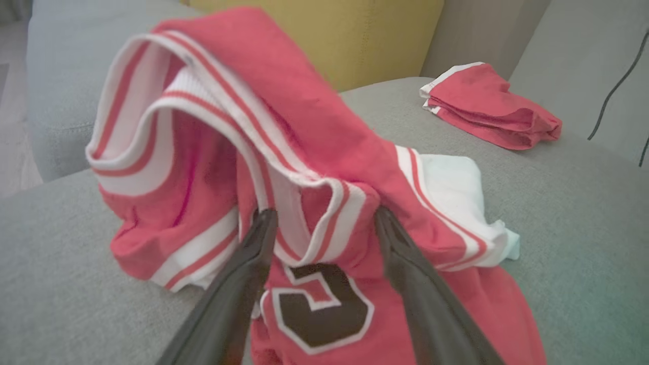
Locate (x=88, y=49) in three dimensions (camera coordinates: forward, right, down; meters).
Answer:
(0.513, -0.519, -0.318)

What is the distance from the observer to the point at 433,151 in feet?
0.963

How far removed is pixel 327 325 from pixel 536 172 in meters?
0.327

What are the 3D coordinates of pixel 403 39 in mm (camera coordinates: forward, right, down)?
(624, 203, -395)

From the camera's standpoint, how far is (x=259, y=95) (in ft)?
0.307

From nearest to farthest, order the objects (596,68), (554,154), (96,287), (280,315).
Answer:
(280,315), (96,287), (554,154), (596,68)

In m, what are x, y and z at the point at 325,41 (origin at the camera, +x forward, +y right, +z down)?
(0.595, 0.003, -0.369)

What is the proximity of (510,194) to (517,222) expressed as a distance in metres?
0.040

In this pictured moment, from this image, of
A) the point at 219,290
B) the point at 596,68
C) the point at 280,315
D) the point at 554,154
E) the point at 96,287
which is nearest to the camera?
the point at 219,290

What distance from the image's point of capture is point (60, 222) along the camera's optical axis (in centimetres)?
17.8

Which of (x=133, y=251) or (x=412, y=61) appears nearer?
(x=133, y=251)

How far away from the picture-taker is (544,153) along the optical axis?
0.332 m

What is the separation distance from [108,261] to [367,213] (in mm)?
172

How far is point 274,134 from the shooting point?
0.309ft

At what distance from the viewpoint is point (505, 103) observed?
31.1 cm

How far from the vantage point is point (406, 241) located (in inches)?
3.29

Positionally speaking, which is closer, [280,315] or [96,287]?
[280,315]

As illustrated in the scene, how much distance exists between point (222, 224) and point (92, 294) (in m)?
0.101

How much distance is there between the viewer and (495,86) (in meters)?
0.358

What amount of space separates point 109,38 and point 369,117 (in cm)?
68.8

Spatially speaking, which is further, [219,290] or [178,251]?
[178,251]

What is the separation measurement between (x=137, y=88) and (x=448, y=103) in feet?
1.164

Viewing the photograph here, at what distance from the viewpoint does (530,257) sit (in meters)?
0.196
